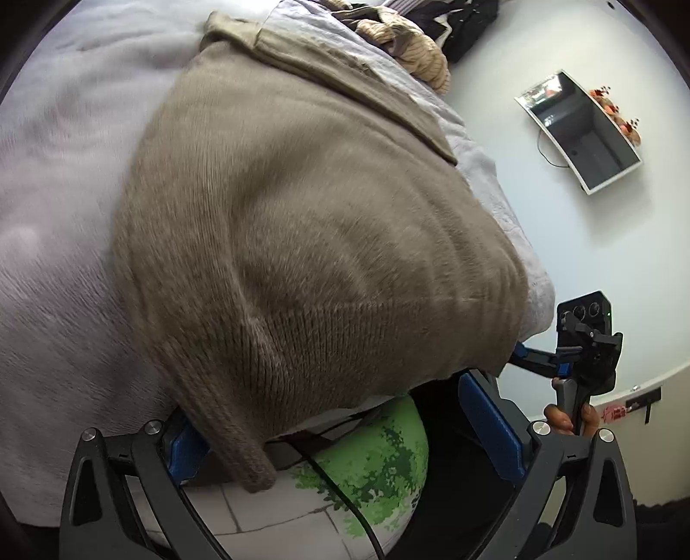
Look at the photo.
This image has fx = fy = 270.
Work out how far point (477, 173) is from the camera's viewpoint. No need to be exact. -> 47 cm.
What is the depth value of point (199, 224)? No need to be exact. -> 7 cm.
At what distance from the camera does point (332, 355) appear? No need to be exact. -> 10 cm.
What distance is point (265, 200) from the camera at? No need to be exact. -> 11 cm.
